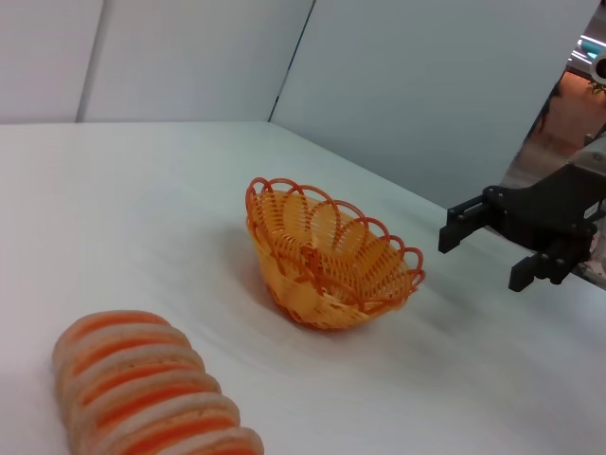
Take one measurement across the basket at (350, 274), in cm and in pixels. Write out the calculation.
True size ≈ 11.8 cm
Edges: (247, 216), (397, 308)
Apparent size = √((397 - 247)² + (308 - 216)²) = 176 px
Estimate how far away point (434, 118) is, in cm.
84.0
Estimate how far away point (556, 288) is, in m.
0.673
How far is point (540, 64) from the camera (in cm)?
78.2
